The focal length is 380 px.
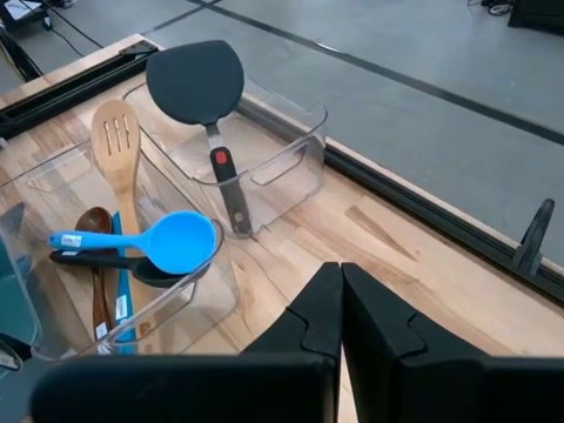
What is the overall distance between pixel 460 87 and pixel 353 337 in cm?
224.4

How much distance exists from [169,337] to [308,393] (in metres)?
0.392

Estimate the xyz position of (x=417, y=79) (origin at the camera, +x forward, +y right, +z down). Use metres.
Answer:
(2.100, 0.766, -0.745)

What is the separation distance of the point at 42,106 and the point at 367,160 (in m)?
0.596

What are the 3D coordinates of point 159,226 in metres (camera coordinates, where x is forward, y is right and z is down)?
(0.361, -0.114, 0.014)

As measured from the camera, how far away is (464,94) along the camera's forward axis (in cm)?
194.9

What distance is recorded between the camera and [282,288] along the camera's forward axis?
41.1cm

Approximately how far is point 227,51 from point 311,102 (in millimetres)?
1629

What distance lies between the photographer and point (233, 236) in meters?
0.469

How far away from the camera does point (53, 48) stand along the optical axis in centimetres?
309.0

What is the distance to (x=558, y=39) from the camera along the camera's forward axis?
7.114 feet

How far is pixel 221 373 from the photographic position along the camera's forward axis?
3.4 centimetres

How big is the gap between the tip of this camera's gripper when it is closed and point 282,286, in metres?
0.311

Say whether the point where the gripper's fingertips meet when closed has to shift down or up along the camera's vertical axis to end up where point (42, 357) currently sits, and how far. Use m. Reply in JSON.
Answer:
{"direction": "down", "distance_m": 0.091}

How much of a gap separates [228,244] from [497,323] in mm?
299

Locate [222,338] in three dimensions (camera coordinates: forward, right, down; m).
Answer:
(0.383, -0.059, 0.127)

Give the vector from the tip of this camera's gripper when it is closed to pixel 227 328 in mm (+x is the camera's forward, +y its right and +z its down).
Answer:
(281, -72, 100)

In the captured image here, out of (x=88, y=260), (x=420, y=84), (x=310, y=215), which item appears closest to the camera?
(x=88, y=260)

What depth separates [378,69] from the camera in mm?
2218

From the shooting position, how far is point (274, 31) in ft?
8.997

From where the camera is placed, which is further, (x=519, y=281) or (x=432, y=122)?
(x=432, y=122)

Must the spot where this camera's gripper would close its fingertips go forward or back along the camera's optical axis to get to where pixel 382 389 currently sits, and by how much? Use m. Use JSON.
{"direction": "back", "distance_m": 0.046}

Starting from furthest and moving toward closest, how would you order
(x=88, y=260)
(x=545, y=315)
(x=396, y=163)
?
(x=396, y=163) → (x=88, y=260) → (x=545, y=315)

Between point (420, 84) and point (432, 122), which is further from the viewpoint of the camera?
point (420, 84)

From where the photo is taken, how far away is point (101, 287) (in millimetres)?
425

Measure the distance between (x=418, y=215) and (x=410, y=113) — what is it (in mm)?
1637

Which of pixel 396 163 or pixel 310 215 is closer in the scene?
pixel 310 215
